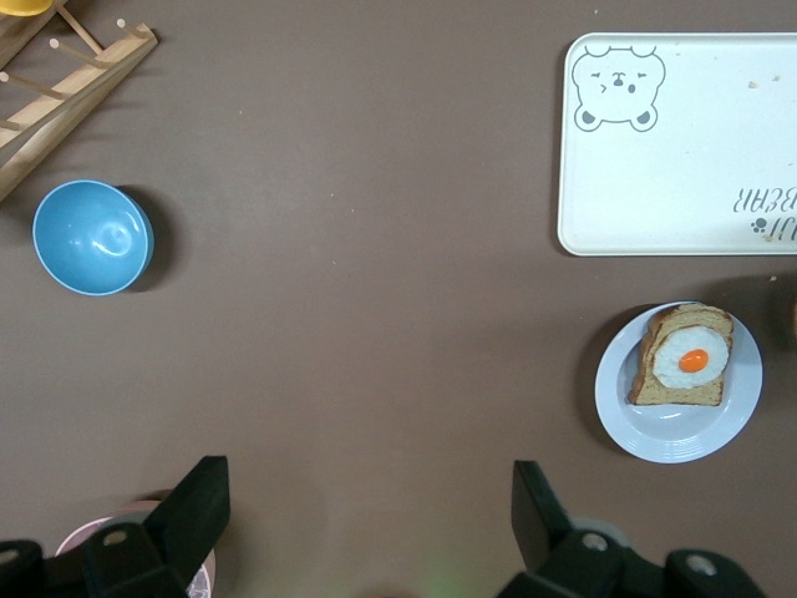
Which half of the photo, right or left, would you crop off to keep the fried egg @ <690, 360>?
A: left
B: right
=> A
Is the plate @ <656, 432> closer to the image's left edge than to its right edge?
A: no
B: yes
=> A
